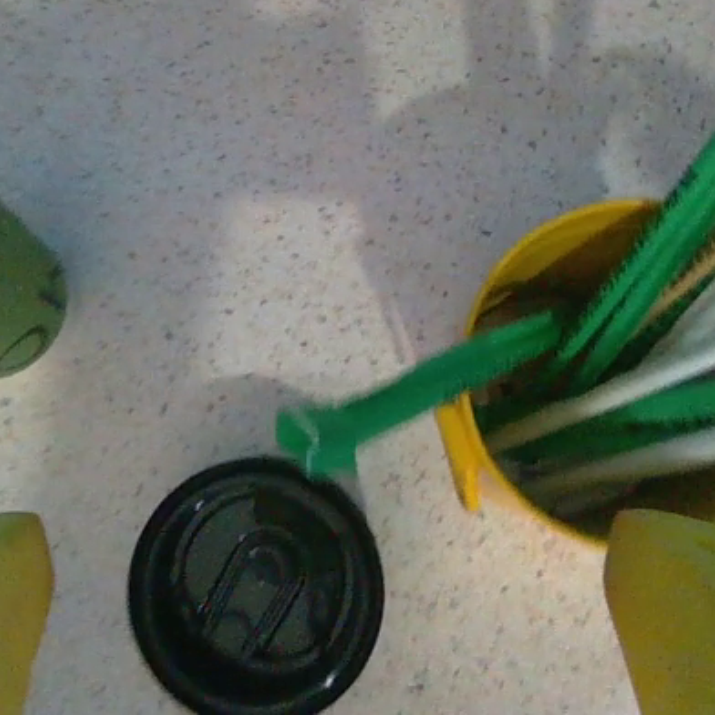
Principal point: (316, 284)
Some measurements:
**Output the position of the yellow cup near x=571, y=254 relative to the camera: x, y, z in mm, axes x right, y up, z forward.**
[80, 9, 224]

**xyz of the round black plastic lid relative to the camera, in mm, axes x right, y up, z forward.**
[-23, -112, 263]

